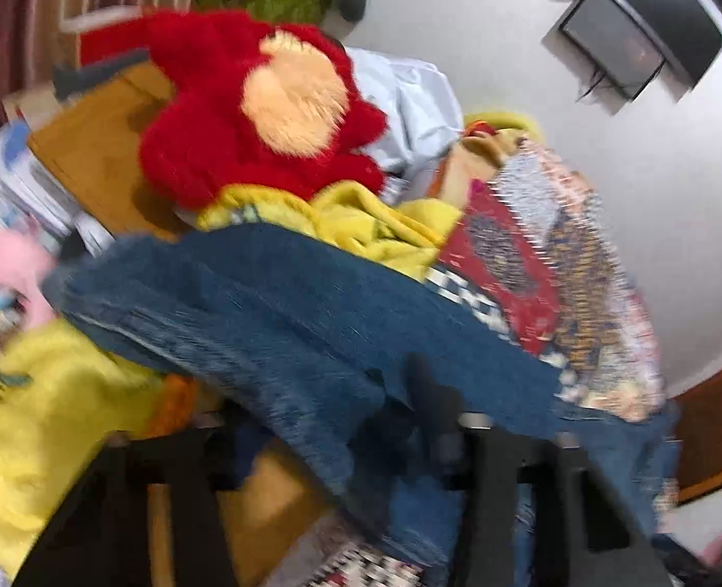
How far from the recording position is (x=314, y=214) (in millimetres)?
226

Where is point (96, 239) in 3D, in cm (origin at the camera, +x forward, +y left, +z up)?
(20.6, 23.4, 4.5)

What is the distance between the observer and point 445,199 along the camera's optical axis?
33.4cm

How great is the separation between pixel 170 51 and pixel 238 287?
23.3 centimetres

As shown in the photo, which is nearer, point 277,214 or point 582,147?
point 277,214

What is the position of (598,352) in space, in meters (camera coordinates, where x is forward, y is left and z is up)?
(0.302, -0.289, -0.074)

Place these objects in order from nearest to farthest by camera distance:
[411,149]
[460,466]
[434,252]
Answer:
[460,466] → [434,252] → [411,149]

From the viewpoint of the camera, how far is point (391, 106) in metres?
0.515

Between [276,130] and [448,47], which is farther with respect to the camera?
[448,47]

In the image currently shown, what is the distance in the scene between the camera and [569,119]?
3.090ft

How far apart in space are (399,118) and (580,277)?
16.95 inches

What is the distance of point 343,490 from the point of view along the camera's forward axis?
0.338ft

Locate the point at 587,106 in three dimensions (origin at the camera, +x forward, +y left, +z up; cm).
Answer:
(86.0, -93.3, 72.9)

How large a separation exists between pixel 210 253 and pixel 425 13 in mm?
1378

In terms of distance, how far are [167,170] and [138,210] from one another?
0.249 feet

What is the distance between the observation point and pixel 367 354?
0.144m

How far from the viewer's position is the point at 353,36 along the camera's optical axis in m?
1.070

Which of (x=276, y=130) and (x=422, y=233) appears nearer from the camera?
(x=276, y=130)

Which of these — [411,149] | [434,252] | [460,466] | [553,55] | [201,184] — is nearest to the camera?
[460,466]

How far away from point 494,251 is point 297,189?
21.4cm

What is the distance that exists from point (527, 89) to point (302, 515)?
1422mm

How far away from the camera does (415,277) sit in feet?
0.755

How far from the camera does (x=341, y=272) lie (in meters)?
0.162
